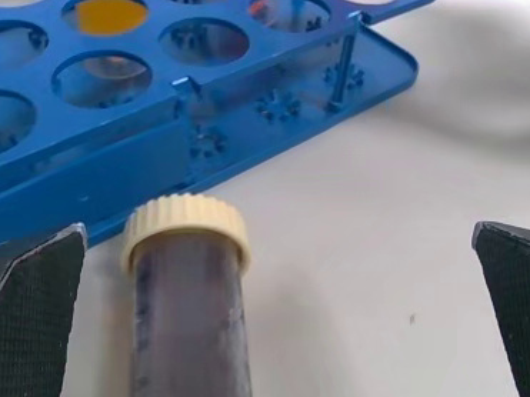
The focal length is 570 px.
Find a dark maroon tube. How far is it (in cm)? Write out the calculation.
Pixel: (189, 377)
Edge pixels: (131, 364), (248, 363)
Size in pixels = √((248 − 131)² + (364 − 363)²) = 117 px
Physical size ≈ 2.6 cm
Depth = focal length × physical size / size in pixels = 570 × 2.6 / 117 = 12.7 cm
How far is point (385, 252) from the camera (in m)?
0.176
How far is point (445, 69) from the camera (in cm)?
24.4
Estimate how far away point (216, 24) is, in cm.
19.0
